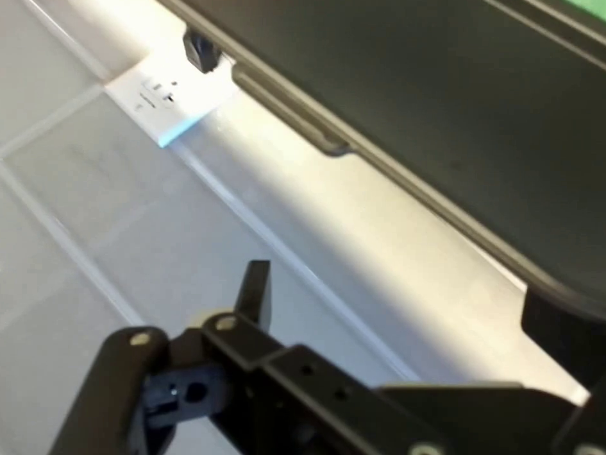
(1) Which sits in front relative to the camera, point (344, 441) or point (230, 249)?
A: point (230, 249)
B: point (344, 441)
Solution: B: point (344, 441)
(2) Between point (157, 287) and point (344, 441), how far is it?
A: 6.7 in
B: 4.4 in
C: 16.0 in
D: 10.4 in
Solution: D: 10.4 in
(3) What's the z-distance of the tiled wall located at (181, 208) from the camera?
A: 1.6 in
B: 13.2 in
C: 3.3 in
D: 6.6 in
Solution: B: 13.2 in
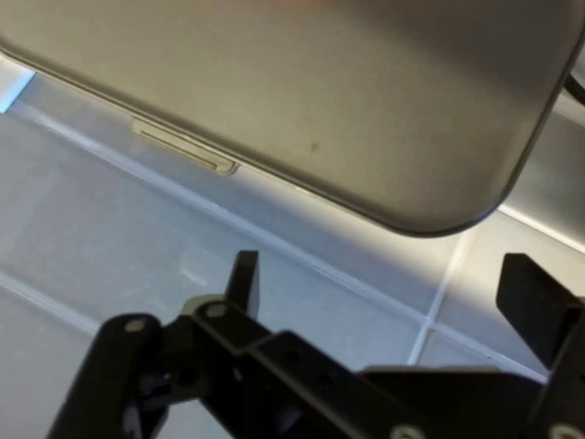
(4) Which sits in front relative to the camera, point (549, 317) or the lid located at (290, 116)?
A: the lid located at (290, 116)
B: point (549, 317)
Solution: B: point (549, 317)
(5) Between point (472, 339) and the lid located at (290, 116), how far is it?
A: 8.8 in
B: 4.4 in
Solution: A: 8.8 in
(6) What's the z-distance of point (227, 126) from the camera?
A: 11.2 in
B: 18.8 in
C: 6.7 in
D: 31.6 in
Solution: C: 6.7 in
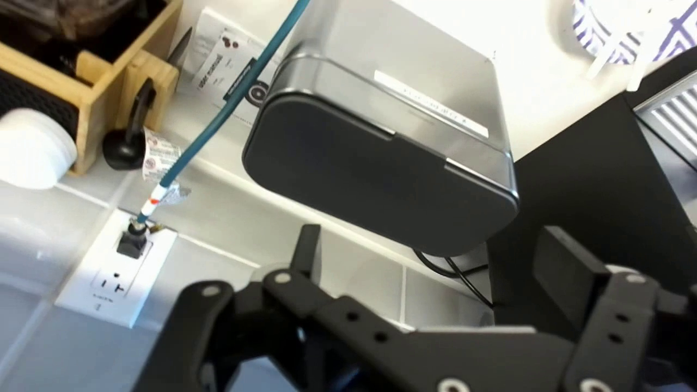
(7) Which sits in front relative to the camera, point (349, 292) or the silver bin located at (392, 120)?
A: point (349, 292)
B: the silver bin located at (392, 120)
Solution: B: the silver bin located at (392, 120)
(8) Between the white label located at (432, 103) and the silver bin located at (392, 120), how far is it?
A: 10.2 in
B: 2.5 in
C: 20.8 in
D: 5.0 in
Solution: B: 2.5 in
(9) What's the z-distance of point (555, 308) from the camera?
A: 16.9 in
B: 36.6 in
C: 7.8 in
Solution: A: 16.9 in
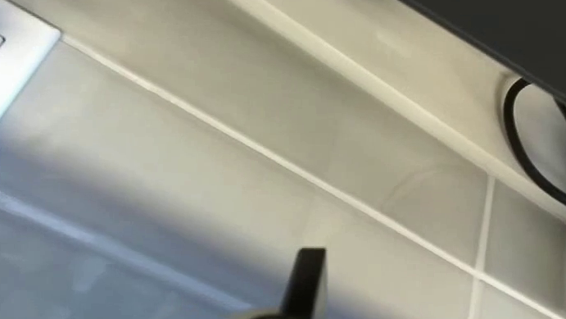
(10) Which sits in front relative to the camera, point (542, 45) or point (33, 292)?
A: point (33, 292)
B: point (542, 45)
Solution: B: point (542, 45)
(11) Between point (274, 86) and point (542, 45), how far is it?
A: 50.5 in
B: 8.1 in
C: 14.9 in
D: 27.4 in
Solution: B: 8.1 in
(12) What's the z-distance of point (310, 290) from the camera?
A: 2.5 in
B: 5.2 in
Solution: B: 5.2 in
